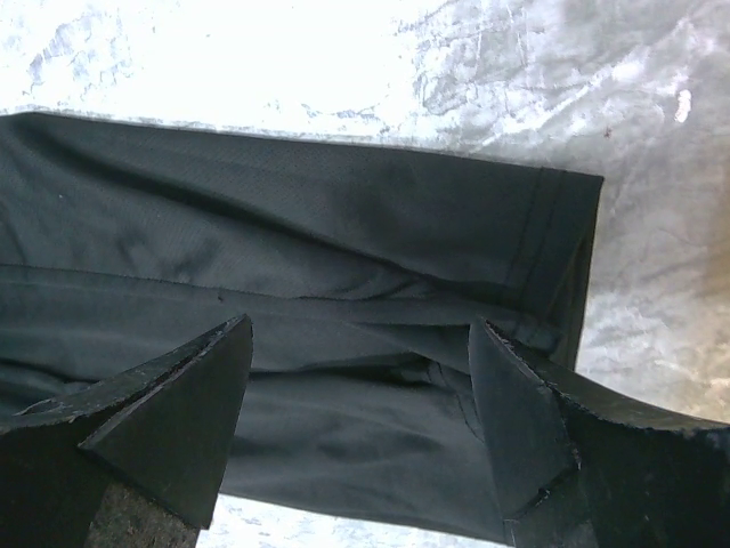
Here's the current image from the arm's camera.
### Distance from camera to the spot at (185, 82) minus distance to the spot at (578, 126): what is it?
Approximately 2.7cm.

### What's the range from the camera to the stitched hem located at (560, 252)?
Approximately 15.4cm.

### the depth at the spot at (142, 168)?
Approximately 18.7cm.

